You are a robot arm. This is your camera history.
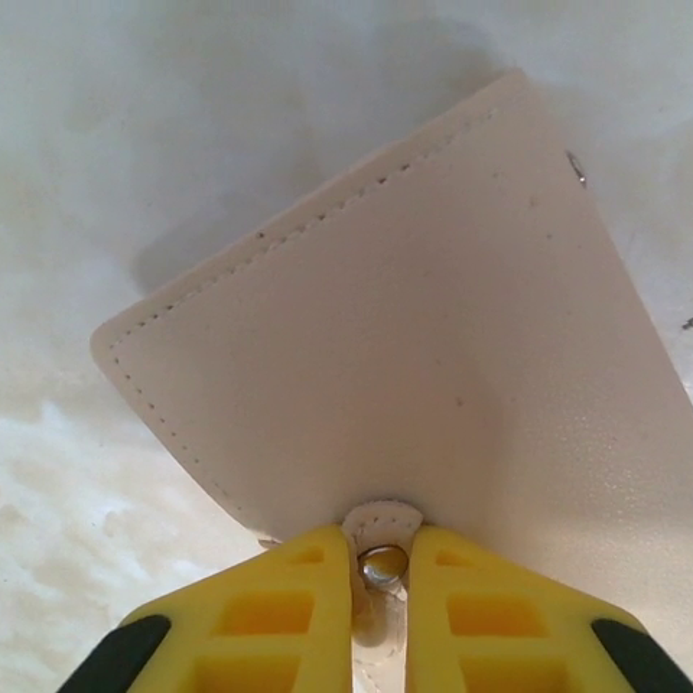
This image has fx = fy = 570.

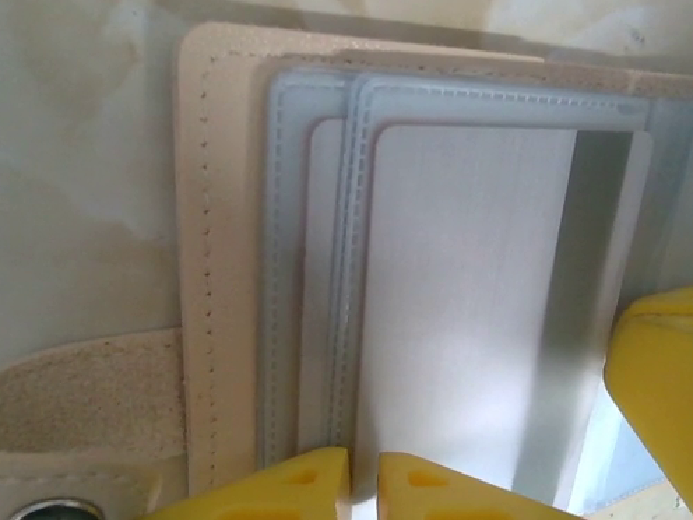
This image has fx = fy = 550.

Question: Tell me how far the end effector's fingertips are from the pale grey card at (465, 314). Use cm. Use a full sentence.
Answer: The pale grey card at (465, 314) is located 3 cm from the end effector's fingertips.

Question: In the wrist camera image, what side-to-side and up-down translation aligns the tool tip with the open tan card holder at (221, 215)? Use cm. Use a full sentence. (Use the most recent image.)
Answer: Getting the TCP in line with the open tan card holder at (221, 215) takes 2 cm left and 5 cm up.

